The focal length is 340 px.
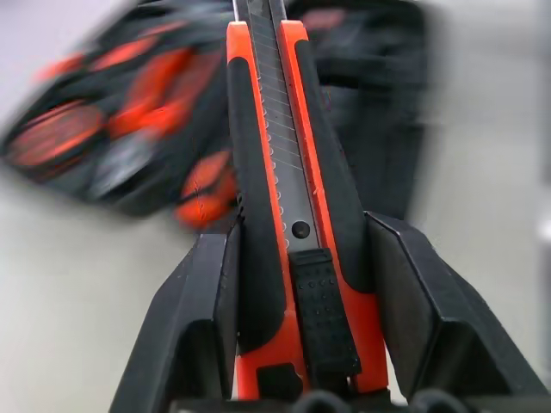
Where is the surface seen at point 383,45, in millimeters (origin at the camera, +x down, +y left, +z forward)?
(-125, -83, 260)

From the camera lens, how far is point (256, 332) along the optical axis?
7.4cm

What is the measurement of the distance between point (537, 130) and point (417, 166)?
107 mm

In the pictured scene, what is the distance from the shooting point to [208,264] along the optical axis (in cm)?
6.6

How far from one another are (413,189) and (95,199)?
0.181 m

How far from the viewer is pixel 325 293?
0.075m

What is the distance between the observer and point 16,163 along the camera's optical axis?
0.732 feet

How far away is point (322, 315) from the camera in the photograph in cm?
7.4

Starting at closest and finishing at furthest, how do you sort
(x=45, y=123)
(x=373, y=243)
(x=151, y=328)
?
(x=151, y=328)
(x=373, y=243)
(x=45, y=123)

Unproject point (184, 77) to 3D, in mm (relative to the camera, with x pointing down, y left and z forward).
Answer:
(-98, 68, 254)

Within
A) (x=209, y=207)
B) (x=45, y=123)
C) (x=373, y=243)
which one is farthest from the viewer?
(x=45, y=123)

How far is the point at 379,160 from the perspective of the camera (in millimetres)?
209

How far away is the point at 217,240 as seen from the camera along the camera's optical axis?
7.3cm

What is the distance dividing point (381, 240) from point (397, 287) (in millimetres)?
12

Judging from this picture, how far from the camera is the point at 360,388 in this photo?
0.071 m

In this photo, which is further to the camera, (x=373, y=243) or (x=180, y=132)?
(x=180, y=132)

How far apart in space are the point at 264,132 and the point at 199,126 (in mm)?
138

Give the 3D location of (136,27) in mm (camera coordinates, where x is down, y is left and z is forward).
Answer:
(-162, 125, 303)

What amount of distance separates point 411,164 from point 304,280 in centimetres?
13.6

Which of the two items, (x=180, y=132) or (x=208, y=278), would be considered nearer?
(x=208, y=278)

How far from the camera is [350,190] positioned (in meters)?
0.089

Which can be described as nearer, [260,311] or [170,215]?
[260,311]

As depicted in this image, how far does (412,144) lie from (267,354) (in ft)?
0.529
